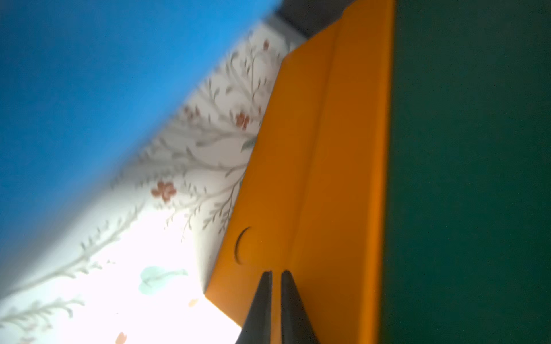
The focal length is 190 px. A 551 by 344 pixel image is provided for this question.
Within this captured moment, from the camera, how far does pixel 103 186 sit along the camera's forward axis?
11.0 centimetres

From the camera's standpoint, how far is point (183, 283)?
13.7 centimetres

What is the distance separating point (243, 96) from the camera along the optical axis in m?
0.19

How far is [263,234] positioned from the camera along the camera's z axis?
0.420 feet

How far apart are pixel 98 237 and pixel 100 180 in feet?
0.10

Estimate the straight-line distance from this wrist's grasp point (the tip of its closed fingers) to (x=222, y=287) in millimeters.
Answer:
61

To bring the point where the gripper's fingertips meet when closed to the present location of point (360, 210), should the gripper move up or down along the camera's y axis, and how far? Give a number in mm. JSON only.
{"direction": "up", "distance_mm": 35}

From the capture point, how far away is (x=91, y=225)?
106mm

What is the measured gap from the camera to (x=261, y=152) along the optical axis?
17.7 cm

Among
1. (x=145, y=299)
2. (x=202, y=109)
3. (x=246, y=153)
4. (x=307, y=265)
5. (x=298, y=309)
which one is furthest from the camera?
(x=246, y=153)

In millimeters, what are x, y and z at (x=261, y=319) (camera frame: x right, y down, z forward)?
(-5, 47, 65)

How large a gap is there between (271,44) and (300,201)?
0.612 ft

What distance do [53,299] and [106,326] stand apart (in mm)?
29

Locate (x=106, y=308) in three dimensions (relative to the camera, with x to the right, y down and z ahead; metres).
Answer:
(-0.094, 0.072, 0.108)

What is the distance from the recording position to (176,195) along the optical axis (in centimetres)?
13.8

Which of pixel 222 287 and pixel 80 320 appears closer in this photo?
pixel 80 320

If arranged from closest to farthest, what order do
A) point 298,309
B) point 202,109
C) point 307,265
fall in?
point 298,309
point 307,265
point 202,109

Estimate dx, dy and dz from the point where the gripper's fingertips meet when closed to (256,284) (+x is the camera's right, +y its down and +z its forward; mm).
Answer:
(-11, 12, 19)

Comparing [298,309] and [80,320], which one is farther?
[80,320]

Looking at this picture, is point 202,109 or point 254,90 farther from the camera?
point 254,90

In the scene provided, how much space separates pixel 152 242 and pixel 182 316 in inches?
2.17

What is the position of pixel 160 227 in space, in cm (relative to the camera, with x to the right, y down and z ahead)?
(-7.7, 3.5, 12.9)

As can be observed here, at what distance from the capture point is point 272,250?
116 millimetres

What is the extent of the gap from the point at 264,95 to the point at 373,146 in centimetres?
14.3

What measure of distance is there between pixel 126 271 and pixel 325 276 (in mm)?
116

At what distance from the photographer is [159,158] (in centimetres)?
13.1

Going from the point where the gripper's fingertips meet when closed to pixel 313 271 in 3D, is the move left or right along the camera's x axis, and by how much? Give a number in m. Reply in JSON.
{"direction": "right", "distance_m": 0.017}
